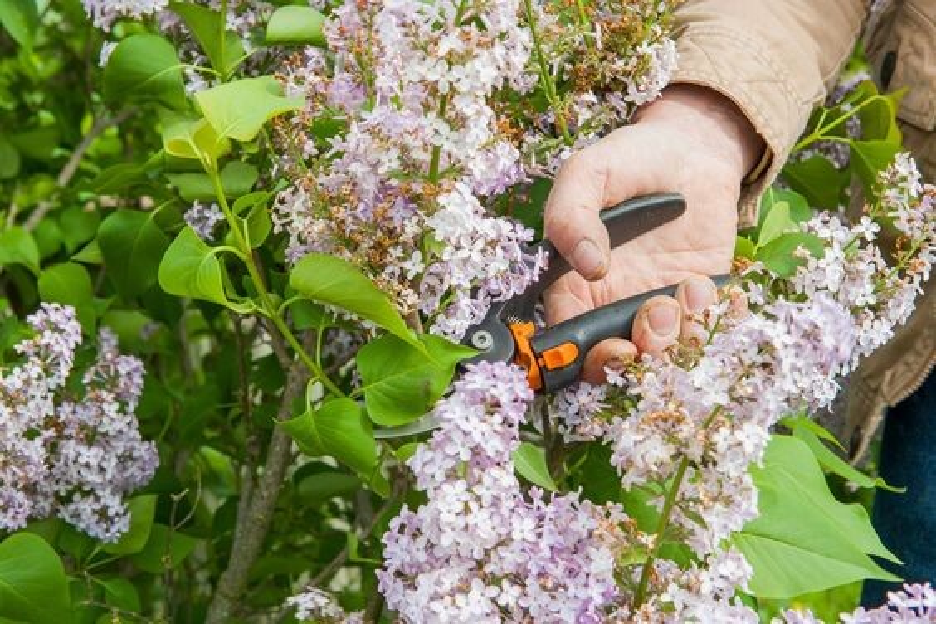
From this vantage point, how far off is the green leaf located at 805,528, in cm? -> 99.1 cm
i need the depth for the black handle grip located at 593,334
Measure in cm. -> 105.4 cm
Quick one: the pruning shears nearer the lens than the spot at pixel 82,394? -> yes
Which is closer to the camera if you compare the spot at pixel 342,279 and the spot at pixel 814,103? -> the spot at pixel 342,279
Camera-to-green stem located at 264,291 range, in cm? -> 102.6 cm
